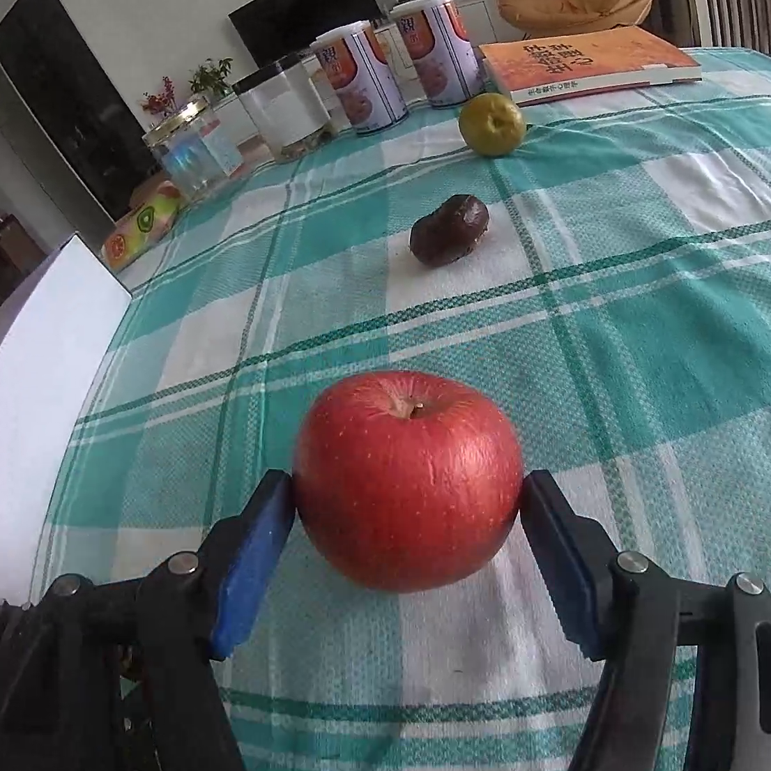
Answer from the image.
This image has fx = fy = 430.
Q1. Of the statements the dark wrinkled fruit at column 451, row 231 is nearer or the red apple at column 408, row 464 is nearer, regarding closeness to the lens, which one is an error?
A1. The dark wrinkled fruit is nearer

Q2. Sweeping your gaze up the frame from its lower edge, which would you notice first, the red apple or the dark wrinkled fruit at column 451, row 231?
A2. The red apple

